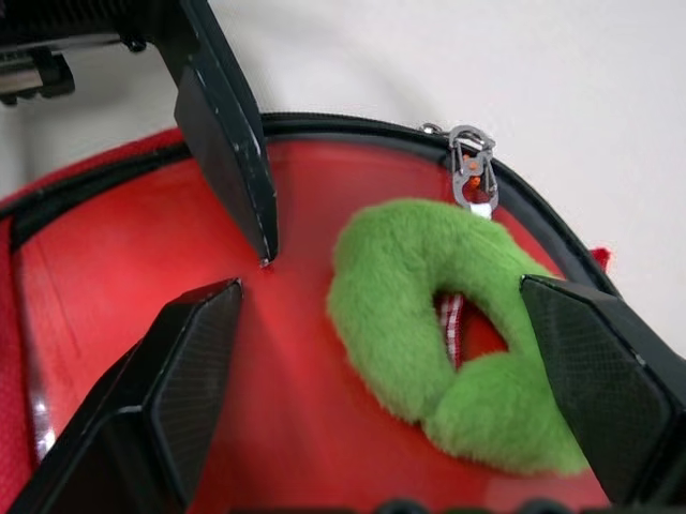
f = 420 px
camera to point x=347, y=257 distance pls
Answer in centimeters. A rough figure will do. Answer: That's 10 cm.
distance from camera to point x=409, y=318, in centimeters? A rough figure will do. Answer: I'd estimate 10 cm.
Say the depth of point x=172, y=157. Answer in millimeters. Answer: Approximately 110 mm.
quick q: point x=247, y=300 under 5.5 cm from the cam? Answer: No
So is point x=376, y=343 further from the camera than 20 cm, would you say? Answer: No
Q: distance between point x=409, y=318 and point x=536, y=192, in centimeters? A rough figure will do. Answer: It comes to 8 cm.
